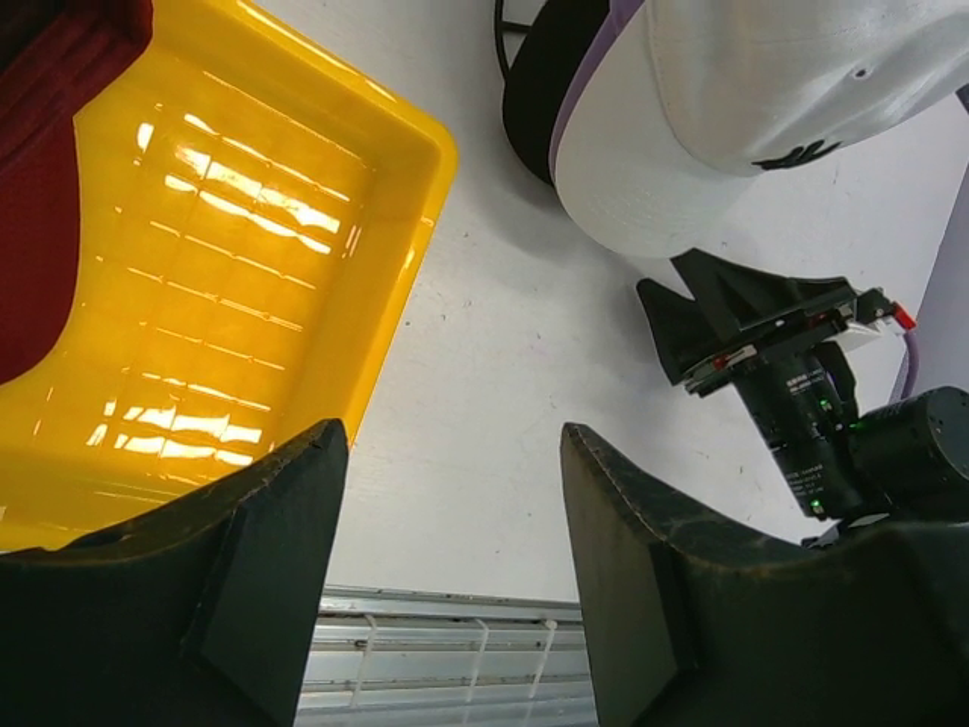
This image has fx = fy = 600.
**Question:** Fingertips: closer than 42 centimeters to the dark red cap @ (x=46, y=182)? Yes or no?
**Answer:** yes

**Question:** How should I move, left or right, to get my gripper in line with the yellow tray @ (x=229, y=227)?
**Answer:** left

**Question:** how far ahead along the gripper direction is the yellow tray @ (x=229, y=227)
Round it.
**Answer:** 17 centimeters

